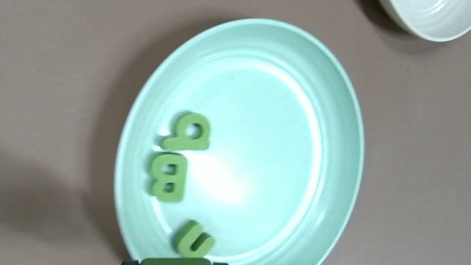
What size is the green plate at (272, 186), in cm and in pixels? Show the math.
Physical size ≈ 15.4 cm
Edge pixels: (212, 235), (291, 26)
Size in the image = √((291 - 212)² + (235 - 26)²) = 223 px
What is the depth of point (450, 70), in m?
0.37
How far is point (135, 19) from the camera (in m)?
0.22
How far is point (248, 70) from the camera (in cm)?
25.3
